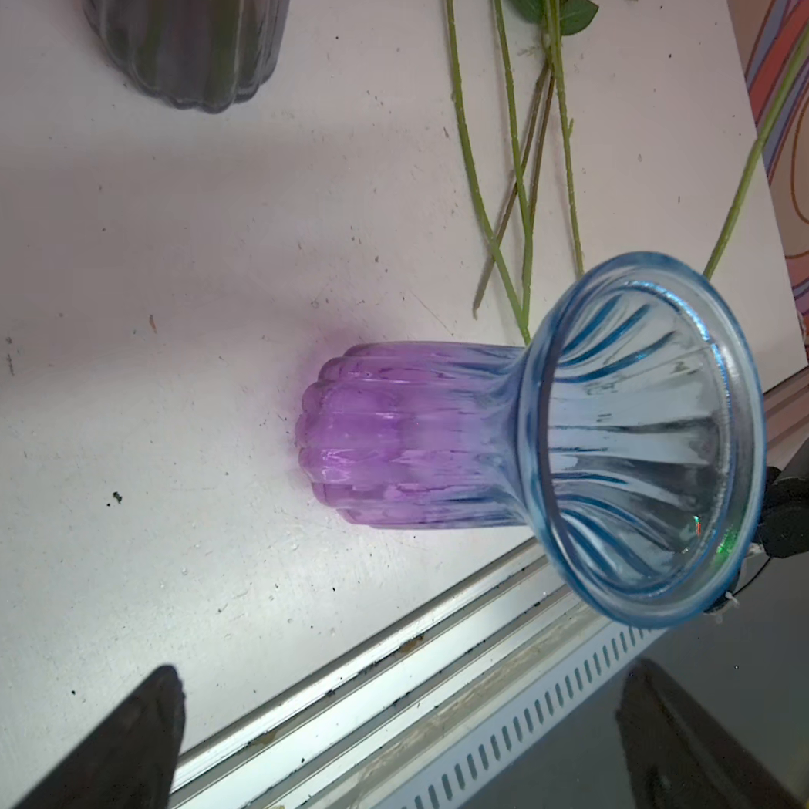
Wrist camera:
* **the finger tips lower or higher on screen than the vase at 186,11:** Lower
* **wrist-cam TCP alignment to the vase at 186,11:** Left: 0.094 m / up: 0.131 m
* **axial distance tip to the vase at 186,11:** 0.226 m
